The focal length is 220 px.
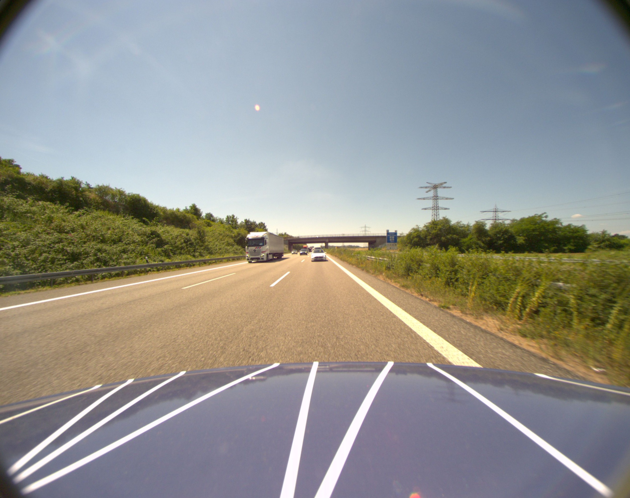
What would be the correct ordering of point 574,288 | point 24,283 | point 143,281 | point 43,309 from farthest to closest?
point 143,281 → point 24,283 → point 43,309 → point 574,288

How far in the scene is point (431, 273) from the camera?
8.16 m

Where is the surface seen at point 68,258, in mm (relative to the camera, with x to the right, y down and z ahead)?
(-16235, 450, 14520)

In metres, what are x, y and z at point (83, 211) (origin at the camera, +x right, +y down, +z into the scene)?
(-22.04, -3.75, 20.92)

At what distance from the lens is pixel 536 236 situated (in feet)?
236

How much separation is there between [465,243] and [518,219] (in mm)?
22368

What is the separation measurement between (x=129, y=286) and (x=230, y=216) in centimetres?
7054

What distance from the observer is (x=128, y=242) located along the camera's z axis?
66.2 ft

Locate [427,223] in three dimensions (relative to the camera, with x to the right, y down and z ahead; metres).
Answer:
(40.07, -9.93, 79.90)

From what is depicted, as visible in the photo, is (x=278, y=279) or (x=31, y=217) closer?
(x=278, y=279)

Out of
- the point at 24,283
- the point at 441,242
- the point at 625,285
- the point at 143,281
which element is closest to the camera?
the point at 625,285

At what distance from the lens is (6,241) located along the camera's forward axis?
12.8 m

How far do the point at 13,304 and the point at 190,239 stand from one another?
23386 mm

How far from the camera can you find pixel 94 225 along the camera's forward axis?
2022cm

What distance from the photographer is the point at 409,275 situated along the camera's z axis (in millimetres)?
10071

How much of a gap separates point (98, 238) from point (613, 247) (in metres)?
132

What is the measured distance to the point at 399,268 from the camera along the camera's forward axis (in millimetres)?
10995

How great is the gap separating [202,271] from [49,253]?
8694mm

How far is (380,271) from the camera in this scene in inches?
522

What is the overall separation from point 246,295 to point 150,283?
8.27 metres

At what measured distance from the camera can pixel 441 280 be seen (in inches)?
295

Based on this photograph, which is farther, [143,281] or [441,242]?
[441,242]
